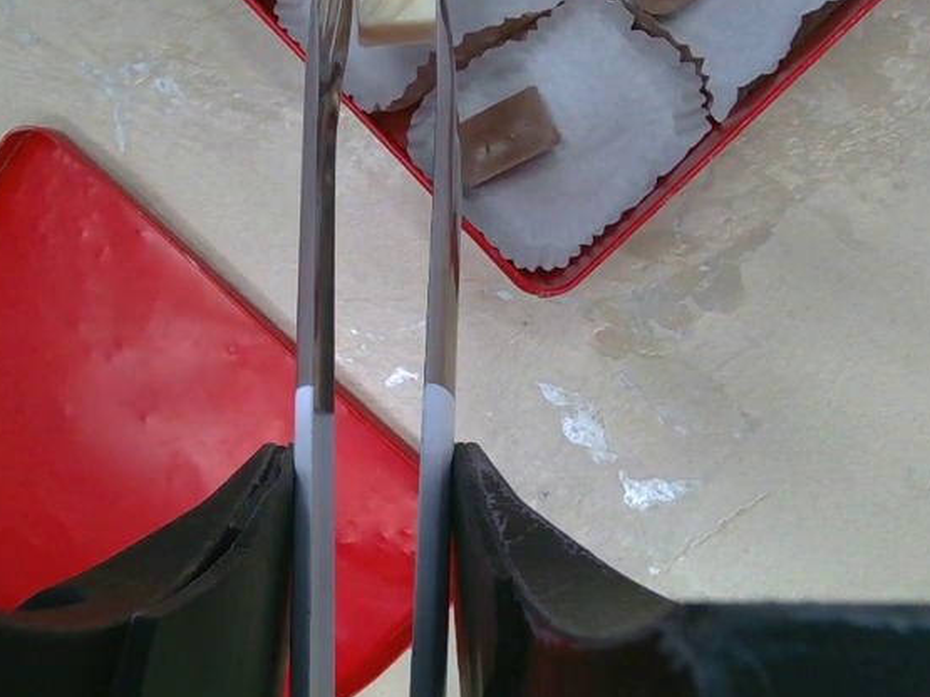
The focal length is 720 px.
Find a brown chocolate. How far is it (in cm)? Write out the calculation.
Location: (510, 133)
Endpoints: (487, 109), (515, 166)
Span in the image = √((515 - 487)² + (166 - 109)²) = 64 px
Actual span ≈ 2.1 cm
Depth = focal length · actual span / span in the image = 720 · 2.1 / 64 = 23.6 cm
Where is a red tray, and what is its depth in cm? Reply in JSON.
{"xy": [604, 247], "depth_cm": 21.8}
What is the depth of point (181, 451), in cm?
29.6
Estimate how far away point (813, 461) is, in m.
0.272
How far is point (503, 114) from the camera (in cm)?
23.7
